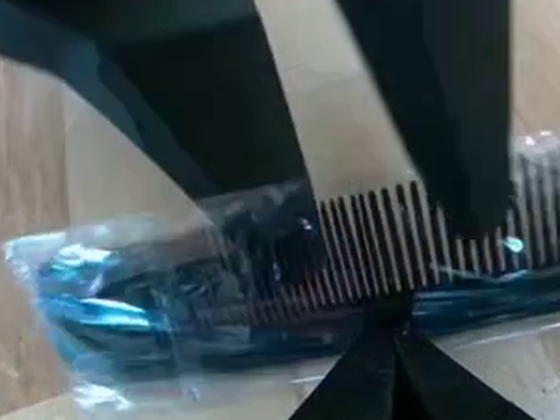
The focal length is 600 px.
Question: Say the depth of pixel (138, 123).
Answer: About 10.7cm

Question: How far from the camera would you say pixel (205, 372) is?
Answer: About 10.9cm

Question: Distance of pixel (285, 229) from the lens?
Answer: About 10.2cm

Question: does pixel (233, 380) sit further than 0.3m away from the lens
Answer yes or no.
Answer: No

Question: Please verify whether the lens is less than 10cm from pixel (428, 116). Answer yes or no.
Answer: Yes

